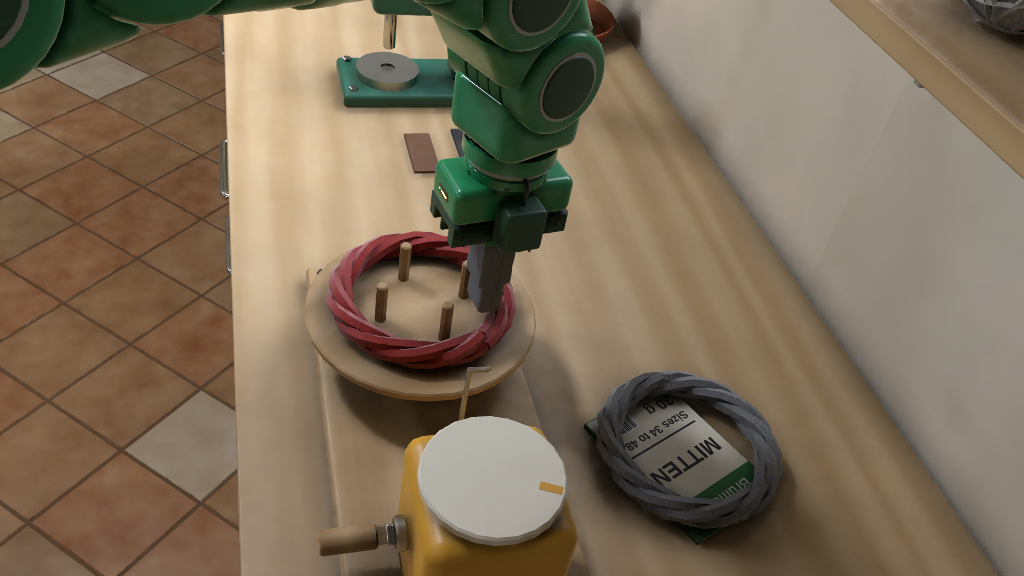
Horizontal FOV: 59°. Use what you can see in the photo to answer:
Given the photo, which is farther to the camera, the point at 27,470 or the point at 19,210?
the point at 19,210

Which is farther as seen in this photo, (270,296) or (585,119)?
(585,119)

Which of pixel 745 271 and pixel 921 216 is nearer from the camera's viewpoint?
pixel 921 216

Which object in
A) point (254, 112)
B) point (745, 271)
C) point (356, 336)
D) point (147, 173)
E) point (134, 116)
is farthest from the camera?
point (134, 116)

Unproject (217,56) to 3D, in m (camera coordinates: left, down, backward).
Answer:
(0.954, -0.750, -2.911)

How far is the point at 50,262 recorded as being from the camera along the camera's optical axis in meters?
2.11

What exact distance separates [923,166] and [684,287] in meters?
0.26

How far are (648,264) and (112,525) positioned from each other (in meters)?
1.19

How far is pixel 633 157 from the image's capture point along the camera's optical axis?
3.725ft

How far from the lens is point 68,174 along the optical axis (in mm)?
2358

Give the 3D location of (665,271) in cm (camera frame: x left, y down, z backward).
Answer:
(-16.6, -1.8, -97.4)

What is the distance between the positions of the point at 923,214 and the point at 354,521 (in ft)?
1.83

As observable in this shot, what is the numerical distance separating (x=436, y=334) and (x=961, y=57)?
17.23 inches

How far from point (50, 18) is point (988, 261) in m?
0.70

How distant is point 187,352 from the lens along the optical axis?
6.453ft

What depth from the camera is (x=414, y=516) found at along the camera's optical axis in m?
0.57

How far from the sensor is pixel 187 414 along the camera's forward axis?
1.84m

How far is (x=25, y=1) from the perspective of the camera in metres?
0.33

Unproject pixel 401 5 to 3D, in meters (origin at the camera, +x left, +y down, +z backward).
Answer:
(0.132, -0.337, -1.074)

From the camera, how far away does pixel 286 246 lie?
0.91m

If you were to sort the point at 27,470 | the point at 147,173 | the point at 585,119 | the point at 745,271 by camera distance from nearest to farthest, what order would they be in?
1. the point at 745,271
2. the point at 585,119
3. the point at 27,470
4. the point at 147,173

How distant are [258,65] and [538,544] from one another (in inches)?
32.84

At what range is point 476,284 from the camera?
736 millimetres
